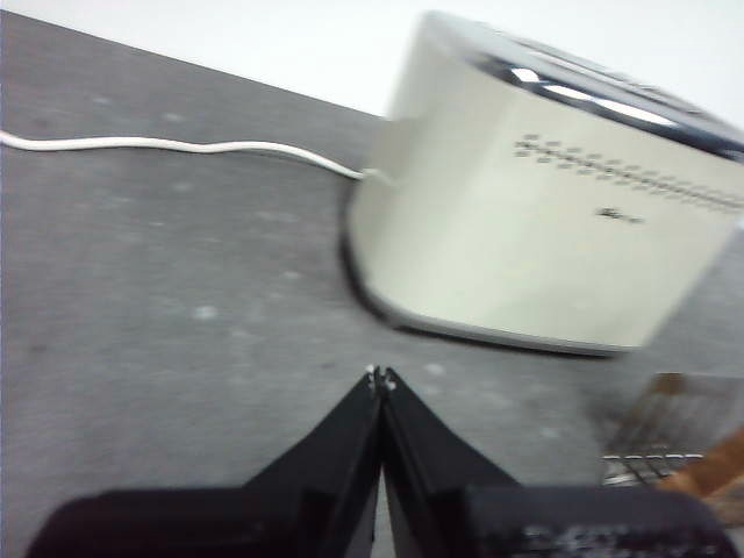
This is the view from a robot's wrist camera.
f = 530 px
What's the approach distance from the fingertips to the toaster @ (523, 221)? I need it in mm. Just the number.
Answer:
183
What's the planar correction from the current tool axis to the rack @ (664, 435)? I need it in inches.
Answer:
right 7.6, then down 6.1
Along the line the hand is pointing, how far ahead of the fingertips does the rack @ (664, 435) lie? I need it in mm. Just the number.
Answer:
188
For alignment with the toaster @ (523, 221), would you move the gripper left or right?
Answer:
right
